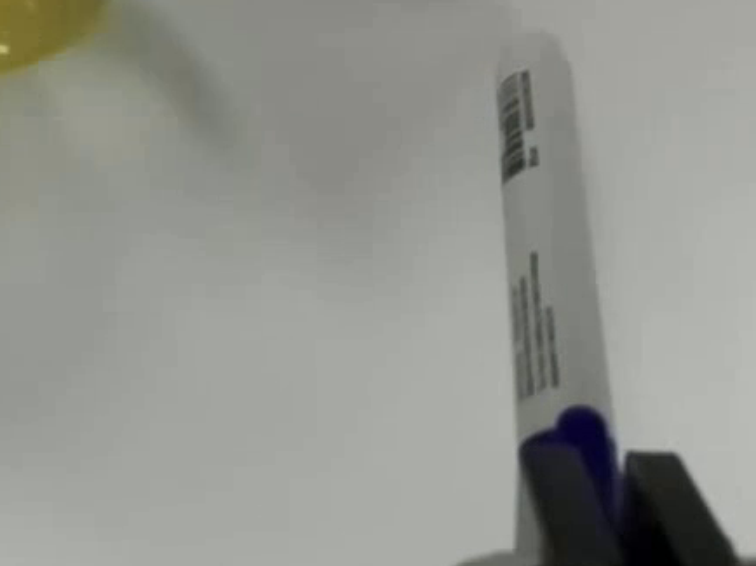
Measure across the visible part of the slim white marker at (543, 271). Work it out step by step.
Real size ≈ 1.4 cm
Endpoints: (509, 275), (592, 266)
Apparent size = √((592 − 509)² + (275 − 266)²) = 83 px
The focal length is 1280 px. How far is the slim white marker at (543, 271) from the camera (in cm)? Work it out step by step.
Distance from the camera = focal length × real size / apparent size = 1280 × 1.4 / 83 = 21.6 cm
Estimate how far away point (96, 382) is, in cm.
31.9
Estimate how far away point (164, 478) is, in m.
0.33
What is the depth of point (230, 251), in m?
0.30
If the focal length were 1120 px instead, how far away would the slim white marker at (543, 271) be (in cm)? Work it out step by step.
Distance from the camera = focal length × real size / apparent size = 1120 × 1.4 / 83 = 18.9 cm
